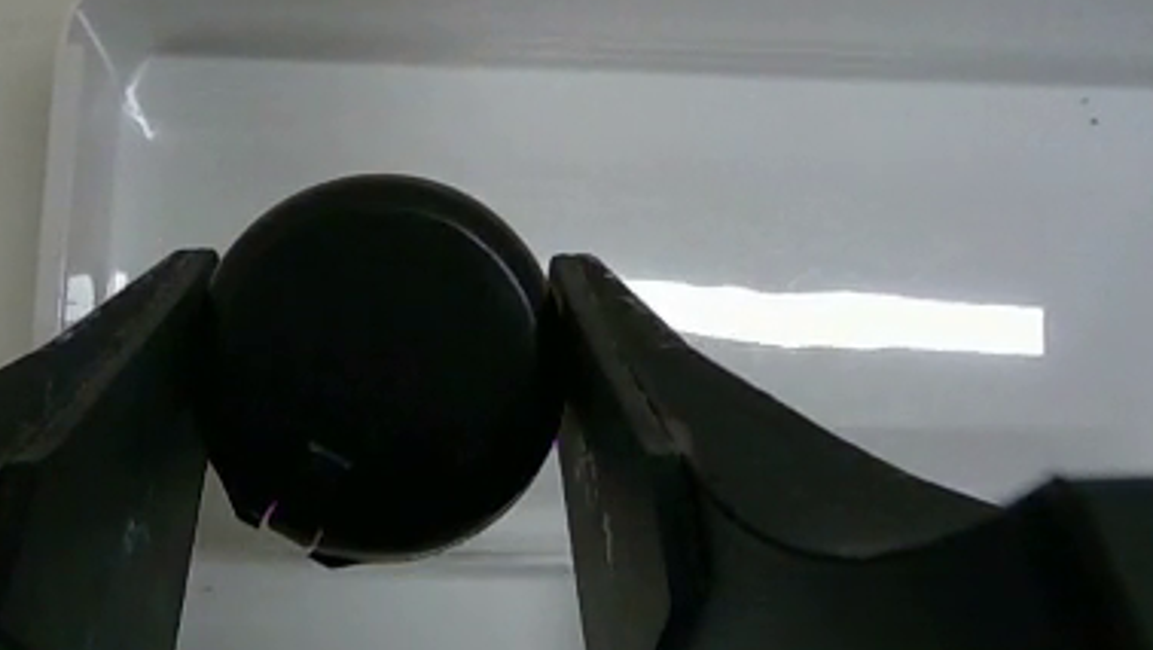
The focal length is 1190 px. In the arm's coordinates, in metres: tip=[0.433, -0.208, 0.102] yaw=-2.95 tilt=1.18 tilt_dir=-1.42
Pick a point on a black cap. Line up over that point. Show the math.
Black cap: at (382, 364)
Going straight down, the gripper lands at: (382, 283)
Offset right in the picture ≈ 0.000 m
Offset up in the picture ≈ -0.012 m
Picture right, in the arm's axes = (cos(yaw), sin(yaw)) = (cos(-2.95), sin(-2.95)) = (-0.982, -0.190)
Picture up, in the arm's axes = (-sin(yaw), cos(yaw)) = (0.190, -0.982)
Move = offset right × picture right + offset up × picture up = 0.000 × (-0.982, -0.190) + (-0.012) × (0.190, -0.982) = (-0.002, 0.012) m
Target = tip + move = (0.433, -0.208) + (-0.002, 0.012) = (0.431, -0.196) m
Length of the move = √((-0.002)² + 0.012²) = 0.012 m
Lined up before moving (within 0.02 m)? 0.012 < 0.02, so yes
